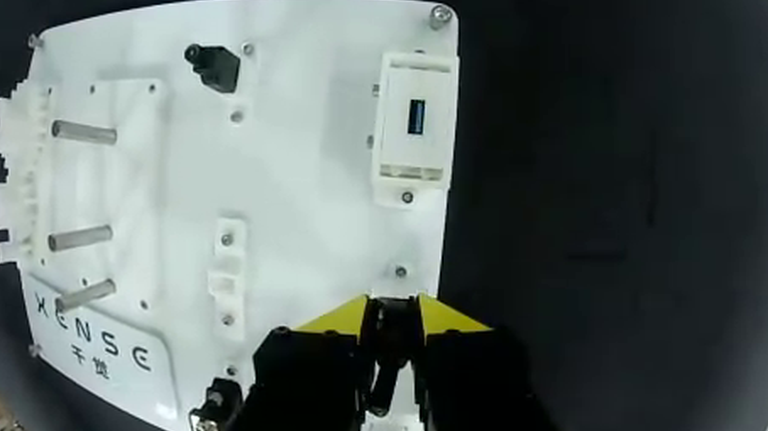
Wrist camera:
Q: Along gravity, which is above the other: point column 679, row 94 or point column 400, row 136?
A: Point column 400, row 136 is higher.
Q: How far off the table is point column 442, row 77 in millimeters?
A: Its height is 30mm.
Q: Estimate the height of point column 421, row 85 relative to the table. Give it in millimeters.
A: Its height is 30mm.
